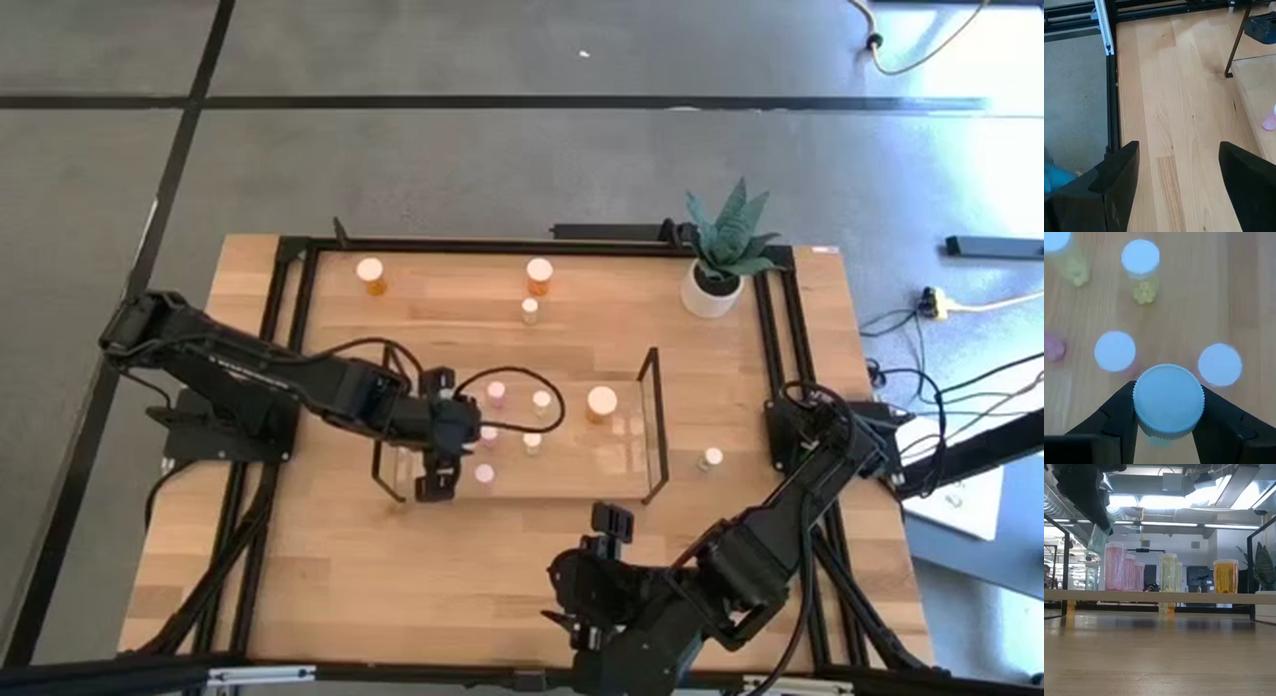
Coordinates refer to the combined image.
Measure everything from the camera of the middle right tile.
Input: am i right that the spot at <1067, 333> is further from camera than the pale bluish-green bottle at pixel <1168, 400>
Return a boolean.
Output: True
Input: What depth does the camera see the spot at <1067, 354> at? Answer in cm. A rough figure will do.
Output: 21 centimetres
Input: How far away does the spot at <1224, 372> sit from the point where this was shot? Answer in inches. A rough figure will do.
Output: 6 inches
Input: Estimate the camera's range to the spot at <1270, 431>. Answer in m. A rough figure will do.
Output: 0.06 metres
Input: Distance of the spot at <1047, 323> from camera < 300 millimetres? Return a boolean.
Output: True
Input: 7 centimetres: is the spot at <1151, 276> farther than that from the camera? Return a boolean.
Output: True
